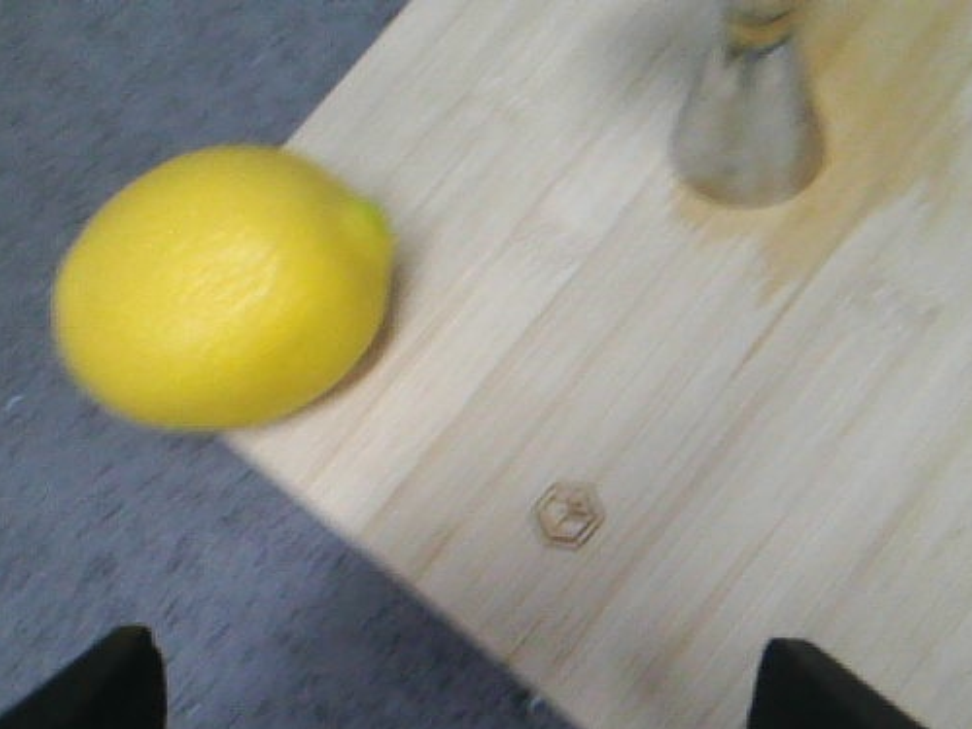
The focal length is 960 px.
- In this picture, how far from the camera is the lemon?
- about 0.209 metres
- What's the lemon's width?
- about 0.078 metres
